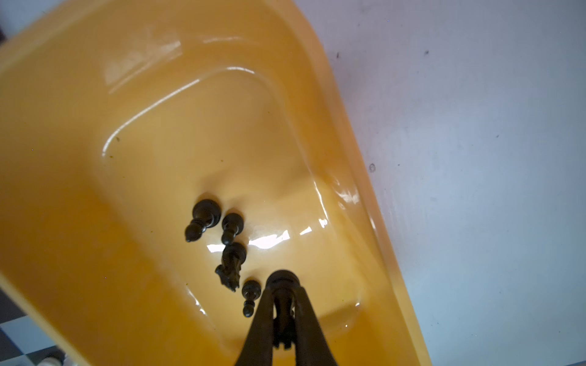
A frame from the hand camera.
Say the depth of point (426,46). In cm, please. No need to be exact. 12 cm
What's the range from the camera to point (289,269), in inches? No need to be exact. 6 in
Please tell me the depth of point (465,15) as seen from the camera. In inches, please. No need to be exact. 5 in
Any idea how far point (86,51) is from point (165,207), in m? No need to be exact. 0.09 m
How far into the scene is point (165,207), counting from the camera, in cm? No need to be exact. 15 cm
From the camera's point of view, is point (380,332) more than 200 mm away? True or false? false
